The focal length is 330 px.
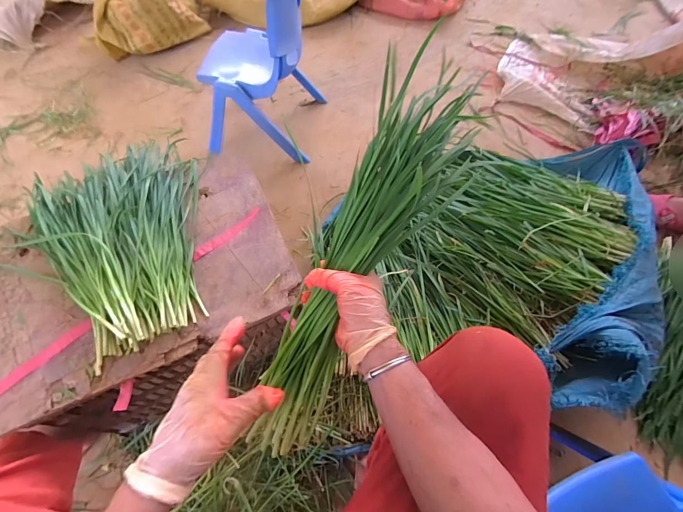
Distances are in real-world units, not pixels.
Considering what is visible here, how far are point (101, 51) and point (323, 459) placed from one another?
1.764 metres

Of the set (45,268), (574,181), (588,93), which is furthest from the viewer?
(588,93)

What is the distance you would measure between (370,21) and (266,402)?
1825 millimetres

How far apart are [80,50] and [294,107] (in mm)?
1049

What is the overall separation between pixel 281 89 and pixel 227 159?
739mm

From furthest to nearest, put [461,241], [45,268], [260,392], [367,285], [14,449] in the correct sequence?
[461,241], [45,268], [14,449], [367,285], [260,392]

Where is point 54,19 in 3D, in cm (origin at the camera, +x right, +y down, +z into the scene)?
(-139.1, -114.7, 160.9)

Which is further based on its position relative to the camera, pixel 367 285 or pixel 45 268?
pixel 45 268

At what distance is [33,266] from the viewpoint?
58.9cm

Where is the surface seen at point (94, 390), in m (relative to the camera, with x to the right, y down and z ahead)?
(-0.362, 0.197, 0.486)

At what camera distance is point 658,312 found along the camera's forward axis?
682 mm

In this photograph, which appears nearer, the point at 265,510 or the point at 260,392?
the point at 260,392

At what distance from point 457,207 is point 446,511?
703 mm

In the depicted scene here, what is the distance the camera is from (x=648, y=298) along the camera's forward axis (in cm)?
65.0

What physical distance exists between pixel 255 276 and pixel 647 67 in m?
1.948

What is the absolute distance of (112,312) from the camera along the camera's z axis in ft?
1.643

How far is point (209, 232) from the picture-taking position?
62.0 centimetres

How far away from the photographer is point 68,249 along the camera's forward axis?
1.836 ft

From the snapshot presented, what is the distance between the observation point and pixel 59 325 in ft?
1.741

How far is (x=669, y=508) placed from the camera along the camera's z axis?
0.456m

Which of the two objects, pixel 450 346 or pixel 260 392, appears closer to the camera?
pixel 260 392

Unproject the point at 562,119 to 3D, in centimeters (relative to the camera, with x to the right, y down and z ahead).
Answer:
(82.8, -51.0, 124.3)

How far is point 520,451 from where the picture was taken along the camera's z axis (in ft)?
1.109
